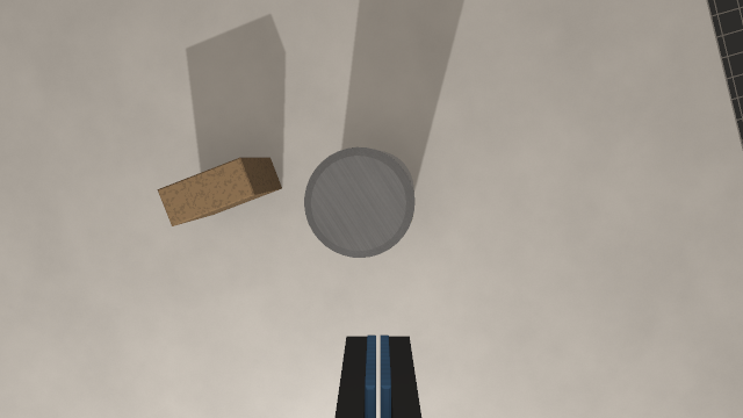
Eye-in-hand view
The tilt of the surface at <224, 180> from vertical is 90 deg.
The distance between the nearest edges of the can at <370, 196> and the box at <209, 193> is 38mm.
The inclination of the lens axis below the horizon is 84 deg.
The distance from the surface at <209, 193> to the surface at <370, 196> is 113mm.
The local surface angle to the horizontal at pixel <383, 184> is 0 deg.
